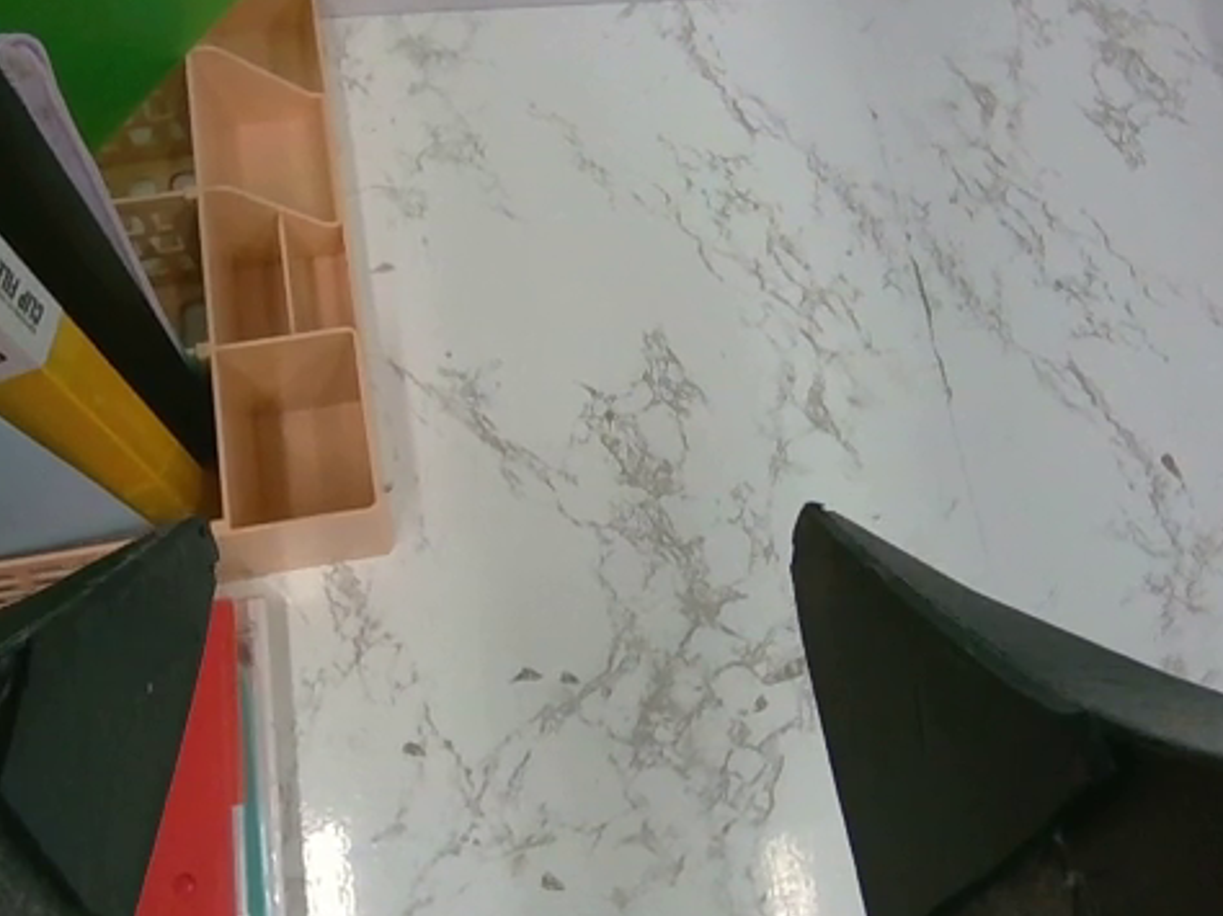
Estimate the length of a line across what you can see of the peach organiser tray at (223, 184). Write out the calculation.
True size ≈ 25.6 cm
Edges: (201, 43), (278, 569)
Apparent size = √((278 - 201)² + (569 - 43)²) = 532 px
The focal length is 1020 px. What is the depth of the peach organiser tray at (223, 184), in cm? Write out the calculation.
Distance = focal length × true size / apparent size = 1020 × 25.6 / 532 = 49.1 cm
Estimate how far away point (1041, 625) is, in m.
0.100
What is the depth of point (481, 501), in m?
0.511
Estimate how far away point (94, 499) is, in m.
0.367
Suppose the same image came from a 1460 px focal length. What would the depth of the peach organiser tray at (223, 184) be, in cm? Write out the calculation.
Distance = focal length × true size / apparent size = 1460 × 25.6 / 532 = 70.3 cm
